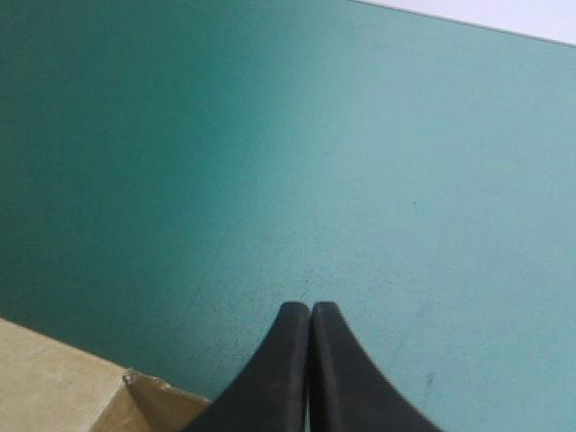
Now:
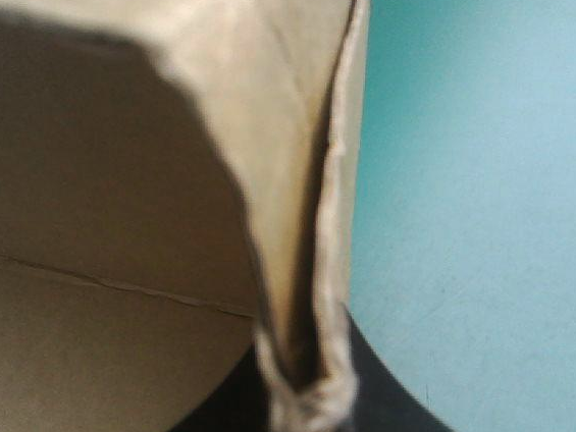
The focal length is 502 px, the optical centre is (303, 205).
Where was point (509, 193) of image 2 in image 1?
[340, 202]
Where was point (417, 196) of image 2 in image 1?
[281, 216]
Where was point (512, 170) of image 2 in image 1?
[341, 184]
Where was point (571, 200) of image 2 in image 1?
[379, 199]
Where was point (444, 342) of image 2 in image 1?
hidden
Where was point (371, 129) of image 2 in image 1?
[241, 169]
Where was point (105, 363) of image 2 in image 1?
hidden
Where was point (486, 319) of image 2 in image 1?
[334, 294]
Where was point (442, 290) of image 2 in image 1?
[306, 281]
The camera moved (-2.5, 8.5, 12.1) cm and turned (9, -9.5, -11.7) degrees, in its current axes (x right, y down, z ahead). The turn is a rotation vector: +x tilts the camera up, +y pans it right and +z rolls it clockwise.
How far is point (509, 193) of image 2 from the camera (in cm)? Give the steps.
In image 1: (340, 202)
Lens distortion: small
With the camera's turn undone = (340, 202) rotated by (-9, 9.5, 11.7) degrees = (418, 299)
Shift in y = 299 - 193 = 106 px
Pixels from centre = 299 - 205 = 94 px
Depth = (focal length * move down - pixels from centre * move ahead) / shift = (502 * 8.5 - 94 * 12.1) / 106 = (4267 - 1137.4) / 106 = 3129.6 / 106 = 29.5 cm
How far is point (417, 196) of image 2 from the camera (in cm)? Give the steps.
In image 1: (281, 216)
Lens distortion: small
With the camera's turn undone = (281, 216) rotated by (-9, 9.5, 11.7) degrees = (354, 300)
Shift in y = 300 - 196 = 104 px
Pixels from centre = 300 - 205 = 95 px
Depth = (focal length * move down - pixels from centre * move ahead) / shift = (502 * 8.5 - 95 * 12.1) / 104 = (4267 - 1149.5) / 104 = 3117.5 / 104 = 30.0 cm
